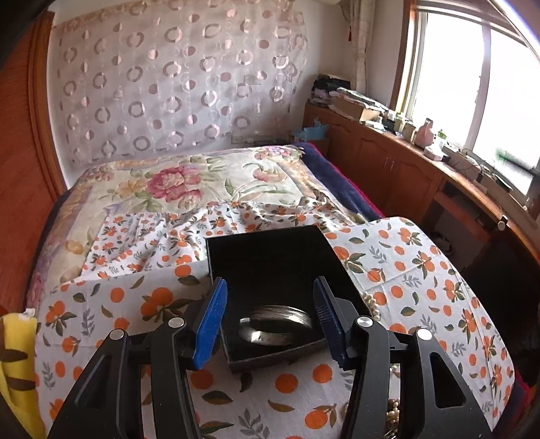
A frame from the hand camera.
Q1. Estimate the camera's range to the wooden cabinet at 391,167. Answer in centimeters.
A1. Along the camera's viewing axis, the wooden cabinet at 391,167 is 124.2 cm out.

Q2. Say which is nearer to the lens: the orange-print cloth at 407,270 or the floral quilt at 188,180.
A2. Looking at the orange-print cloth at 407,270 and the floral quilt at 188,180, what sits nearer the lens is the orange-print cloth.

Q3. What distance is the spot at 295,61 from the camera at in centimeters?
A3. The range from the camera to the spot at 295,61 is 155.5 cm.

